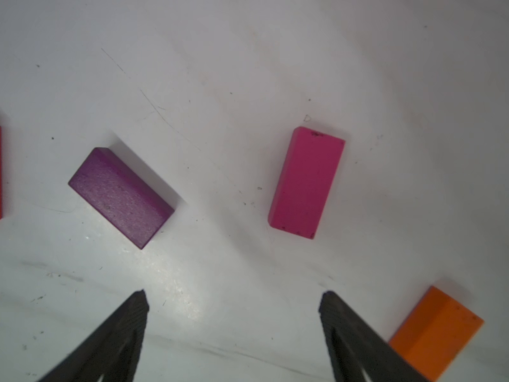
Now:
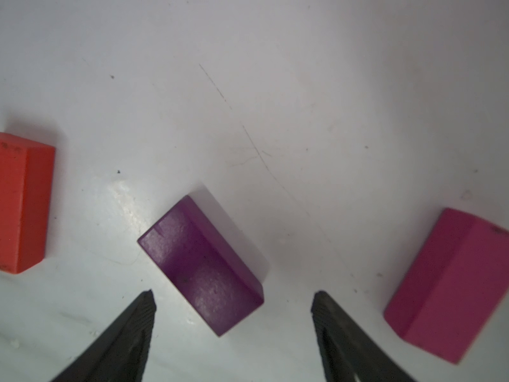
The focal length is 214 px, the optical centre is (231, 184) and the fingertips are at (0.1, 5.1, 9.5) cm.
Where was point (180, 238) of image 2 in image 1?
[99, 176]
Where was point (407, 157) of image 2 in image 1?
[261, 95]
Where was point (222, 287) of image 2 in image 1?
[136, 208]
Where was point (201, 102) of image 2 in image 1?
[107, 76]
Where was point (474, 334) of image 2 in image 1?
[319, 213]
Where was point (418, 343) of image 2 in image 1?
[283, 227]
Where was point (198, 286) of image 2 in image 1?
[118, 211]
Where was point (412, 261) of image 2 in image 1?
[280, 173]
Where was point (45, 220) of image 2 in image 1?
out of view
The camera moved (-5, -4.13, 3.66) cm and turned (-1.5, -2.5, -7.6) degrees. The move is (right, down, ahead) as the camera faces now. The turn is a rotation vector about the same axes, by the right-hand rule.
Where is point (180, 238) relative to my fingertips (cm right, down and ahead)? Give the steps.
Match in image 1: (99, 176)
Lens distortion: small
Without the rotation = (99, 176) rotated by (1.5, 2.5, 7.6) degrees = (114, 154)
Parallax in y = 154 - 238 = -84 px
Pixels from centre = 154 - 184 = -30 px
Depth = (focal length * move down - pixels from centre * move ahead) / parallax = (214 * (-4.13) - (-30) * 3.66) / (-84) = (-883.82 - (-109.8)) / (-84) = -774.02 / (-84) = 9.2 cm
Right of the camera = (x - centre x) * depth / focal length = (180 - 231) * 9.2 / 214 = -2.2 cm
Down from the camera = (y - centre y) * depth / focal length = (238 - 184) * 9.2 / 214 = 2.3 cm
From the fingertips = (right, down, depth) - fingertips = (-2.2, 2.3, 9.2) - (0.1, 5.1, 9.5) = (-2.3, -2.8, -0.3) cm
Between the fingers? no
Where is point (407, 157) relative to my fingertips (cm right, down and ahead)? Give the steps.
Match in image 1: (261, 95)
Lens distortion: small
Without the rotation = (261, 95) rotated by (1.5, 2.5, 7.6) degrees = (283, 93)
Parallax in x = 283 - 407 = -124 px
Pixels from centre = 283 - 231 = 52 px
Depth = (focal length * move right - pixels from centre * move ahead) / parallax = (214 * (-5) - 52 * 3.66) / (-124) = (-1070 - 190.32) / (-124) = -1260.32 / (-124) = 10.2 cm
Right of the camera = (x - centre x) * depth / focal length = (407 - 231) * 10.2 / 214 = 8.4 cm
Down from the camera = (y - centre y) * depth / focal length = (157 - 184) * 10.2 / 214 = -1.3 cm
From the fingertips = (right, down, depth) - fingertips = (8.4, -1.3, 10.2) - (0.1, 5.1, 9.5) = (8.3, -6.4, 0.7) cm
Between the fingers? no
